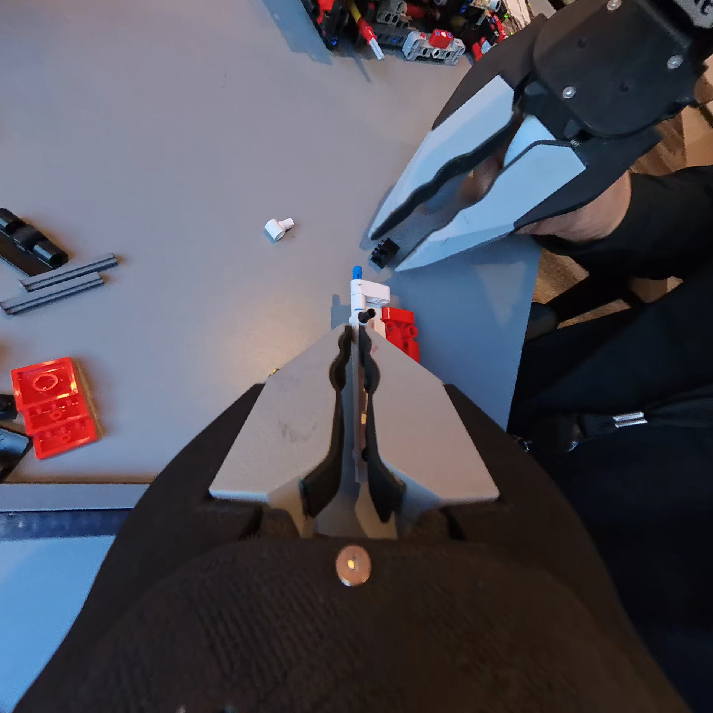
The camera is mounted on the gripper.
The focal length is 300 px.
Tell me how far into the scene the pin located at (365, 315) sits, measured from the camera.
a) 23.9 cm b) 39.5 cm c) 14.5 cm d) 65.1 cm
c
Does the surface at (225, 637) sit beyond the 6.8 cm mark from the camera?
a) Yes b) No
b
Please report the distance between the lens and the surface at (104, 245).
a) 28.2 cm b) 12.9 cm
b
Checking: how far is the surface at (638, 592) from my camera right now?
a) 15.8 cm b) 8.8 cm c) 28.3 cm
a
